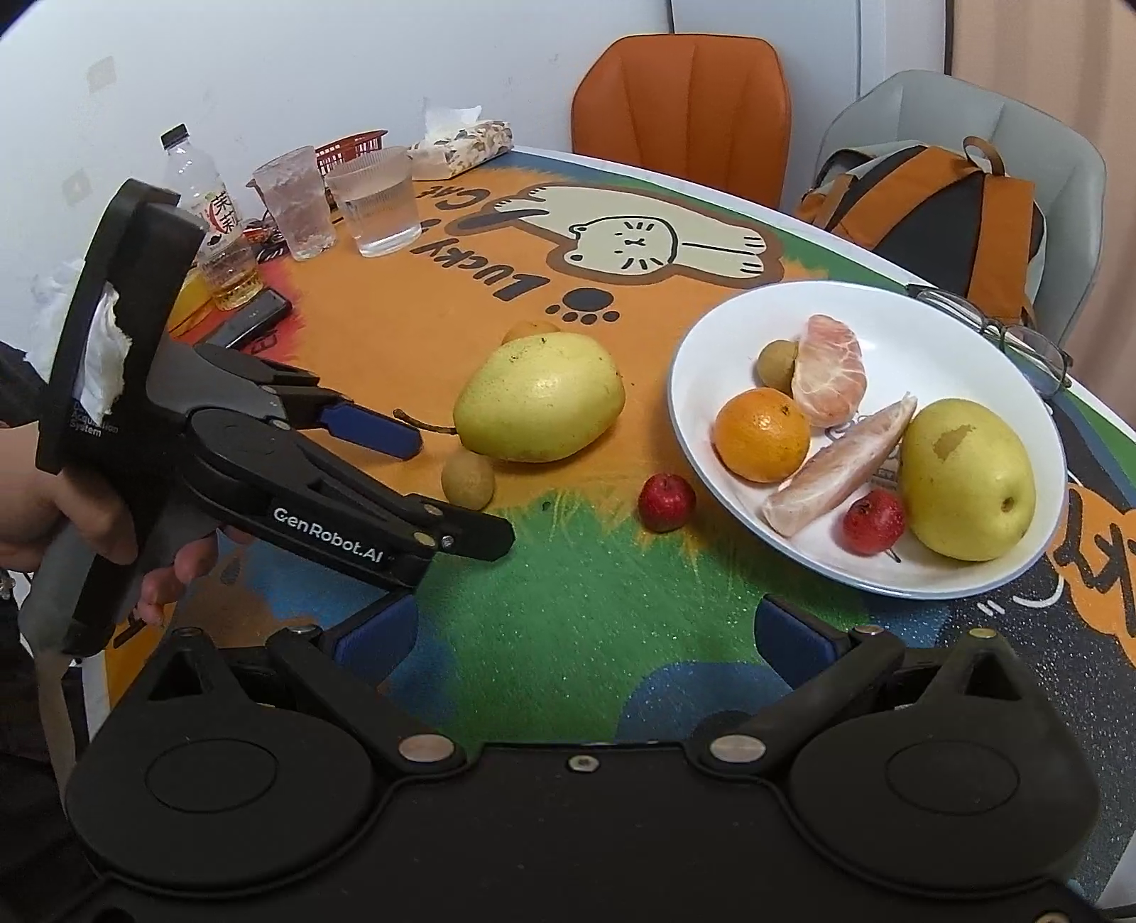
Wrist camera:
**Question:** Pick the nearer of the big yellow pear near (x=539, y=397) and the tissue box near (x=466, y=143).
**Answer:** The big yellow pear is closest.

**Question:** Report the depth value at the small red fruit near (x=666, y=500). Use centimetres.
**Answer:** The camera is 21.8cm from the small red fruit near (x=666, y=500).

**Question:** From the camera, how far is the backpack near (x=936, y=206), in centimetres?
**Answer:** The depth is 48.1cm.

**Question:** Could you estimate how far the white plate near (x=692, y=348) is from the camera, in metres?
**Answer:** 0.254m, roughly.

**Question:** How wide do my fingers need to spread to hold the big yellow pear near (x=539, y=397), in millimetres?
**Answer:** Close to 73mm.

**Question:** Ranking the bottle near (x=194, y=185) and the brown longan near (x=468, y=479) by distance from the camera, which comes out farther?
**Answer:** I'd go with the bottle.

